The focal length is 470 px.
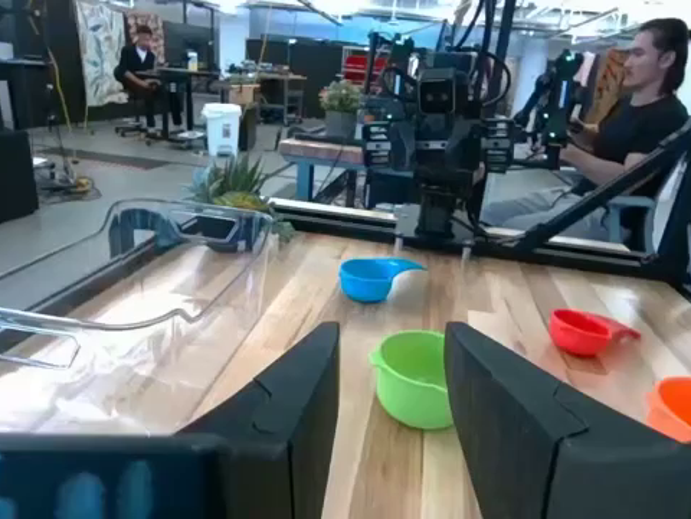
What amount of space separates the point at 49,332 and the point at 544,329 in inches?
18.73

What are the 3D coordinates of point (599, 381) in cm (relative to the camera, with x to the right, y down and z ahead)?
(24.3, 11.6, 43.7)

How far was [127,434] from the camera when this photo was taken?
0.328 m

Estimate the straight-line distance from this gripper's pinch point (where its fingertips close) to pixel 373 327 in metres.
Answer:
0.395

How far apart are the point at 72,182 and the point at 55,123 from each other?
3.402 feet

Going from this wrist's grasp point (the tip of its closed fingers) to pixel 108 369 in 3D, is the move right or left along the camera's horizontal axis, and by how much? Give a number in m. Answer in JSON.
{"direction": "left", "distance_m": 0.172}

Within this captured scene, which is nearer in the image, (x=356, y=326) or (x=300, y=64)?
(x=356, y=326)

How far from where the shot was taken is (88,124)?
15.781ft

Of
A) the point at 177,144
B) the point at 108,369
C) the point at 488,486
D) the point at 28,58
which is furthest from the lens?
the point at 177,144

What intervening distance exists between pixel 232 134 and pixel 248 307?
15.707 ft

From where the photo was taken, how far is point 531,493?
0.065 metres

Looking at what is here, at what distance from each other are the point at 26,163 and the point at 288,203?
126.44 inches

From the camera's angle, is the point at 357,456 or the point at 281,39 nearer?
the point at 357,456

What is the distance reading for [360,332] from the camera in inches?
19.34

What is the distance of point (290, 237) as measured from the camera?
2.427 ft

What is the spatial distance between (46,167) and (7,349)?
4.502 m

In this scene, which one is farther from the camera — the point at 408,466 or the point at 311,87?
the point at 311,87

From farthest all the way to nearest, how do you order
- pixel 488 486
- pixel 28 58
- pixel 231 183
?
pixel 28 58 → pixel 231 183 → pixel 488 486

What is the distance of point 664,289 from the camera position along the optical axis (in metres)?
0.674

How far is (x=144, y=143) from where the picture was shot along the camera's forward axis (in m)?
5.284

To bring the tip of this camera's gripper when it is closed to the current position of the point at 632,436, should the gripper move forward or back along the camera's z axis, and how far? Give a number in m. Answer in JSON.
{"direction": "back", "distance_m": 0.051}

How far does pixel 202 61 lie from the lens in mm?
4911

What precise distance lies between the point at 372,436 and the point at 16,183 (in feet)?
12.079

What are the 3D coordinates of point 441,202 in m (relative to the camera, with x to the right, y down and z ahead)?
(0.151, -0.089, 0.732)

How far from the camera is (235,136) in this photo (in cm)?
498.9

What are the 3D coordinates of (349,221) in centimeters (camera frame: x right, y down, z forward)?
(0.7, -6.8, 83.8)

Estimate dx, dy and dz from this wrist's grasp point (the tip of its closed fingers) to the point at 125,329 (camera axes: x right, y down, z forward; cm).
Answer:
(-13.4, 1.9, 15.2)
